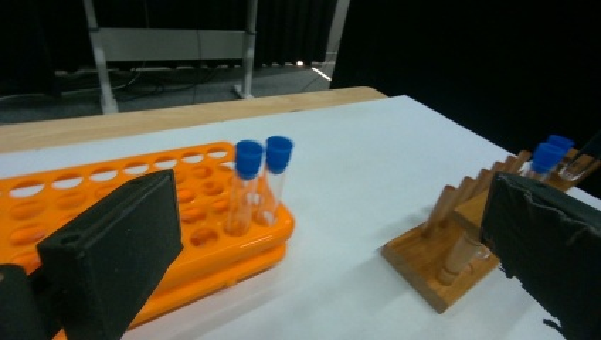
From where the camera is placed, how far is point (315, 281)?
24.6 centimetres

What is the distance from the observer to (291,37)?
2387 mm

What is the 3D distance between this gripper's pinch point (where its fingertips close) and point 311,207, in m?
0.20

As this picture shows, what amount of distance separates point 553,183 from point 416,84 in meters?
1.11

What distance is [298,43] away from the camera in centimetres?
244.8

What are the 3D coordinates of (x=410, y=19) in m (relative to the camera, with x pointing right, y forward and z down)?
(0.446, 1.245, -0.617)

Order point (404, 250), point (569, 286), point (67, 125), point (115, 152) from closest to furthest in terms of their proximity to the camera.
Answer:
point (569, 286)
point (404, 250)
point (115, 152)
point (67, 125)

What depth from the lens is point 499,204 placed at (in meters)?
0.08

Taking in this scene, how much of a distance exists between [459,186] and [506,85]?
0.87 m

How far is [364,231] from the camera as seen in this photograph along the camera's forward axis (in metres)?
0.30

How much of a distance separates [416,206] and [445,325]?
13.9 cm

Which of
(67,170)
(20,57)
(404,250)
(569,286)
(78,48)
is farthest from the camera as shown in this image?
(78,48)

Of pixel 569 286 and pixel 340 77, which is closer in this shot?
pixel 569 286

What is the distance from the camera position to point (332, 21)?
2539 mm

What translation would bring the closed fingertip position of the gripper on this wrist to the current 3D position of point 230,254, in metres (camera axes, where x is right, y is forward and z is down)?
(-0.055, 0.086, 0.047)

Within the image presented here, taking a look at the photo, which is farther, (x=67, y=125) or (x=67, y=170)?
(x=67, y=125)

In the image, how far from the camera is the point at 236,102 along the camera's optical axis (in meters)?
0.52

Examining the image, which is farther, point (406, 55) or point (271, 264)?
point (406, 55)

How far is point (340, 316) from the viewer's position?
0.23 m

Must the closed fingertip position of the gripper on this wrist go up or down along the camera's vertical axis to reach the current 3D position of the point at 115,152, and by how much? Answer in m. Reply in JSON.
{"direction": "up", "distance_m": 0.027}

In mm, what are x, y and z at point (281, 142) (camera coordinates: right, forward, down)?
(-12, 185, -17)

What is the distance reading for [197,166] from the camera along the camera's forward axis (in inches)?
10.21

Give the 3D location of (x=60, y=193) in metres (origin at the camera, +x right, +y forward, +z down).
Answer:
(-0.165, 0.209, 0.016)

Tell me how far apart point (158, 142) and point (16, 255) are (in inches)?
8.07

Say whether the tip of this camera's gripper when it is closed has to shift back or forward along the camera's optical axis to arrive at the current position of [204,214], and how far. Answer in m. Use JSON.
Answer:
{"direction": "forward", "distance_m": 0.105}

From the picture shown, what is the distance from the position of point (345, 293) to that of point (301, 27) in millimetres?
2453

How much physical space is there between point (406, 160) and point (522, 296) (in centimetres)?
20.6
